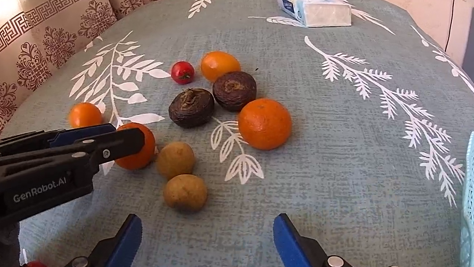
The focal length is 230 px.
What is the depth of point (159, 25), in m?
0.407
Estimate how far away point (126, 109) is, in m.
0.239
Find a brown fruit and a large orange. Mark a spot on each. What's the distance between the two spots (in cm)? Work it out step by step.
Brown fruit: at (184, 191), depth ≈ 13.6 cm
Large orange: at (263, 120), depth ≈ 14.8 cm
Offset in the image plane ≈ 6.9 cm
Depth offset = 14.8 − 13.6 = 1.2 cm
Straight-line distance = √(offset in the image plane² + depth offset²) = √(6.9² + 1.2²) = 7.0 cm
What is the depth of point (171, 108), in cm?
19.5
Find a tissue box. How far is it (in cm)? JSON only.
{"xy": [296, 0], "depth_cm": 26.7}
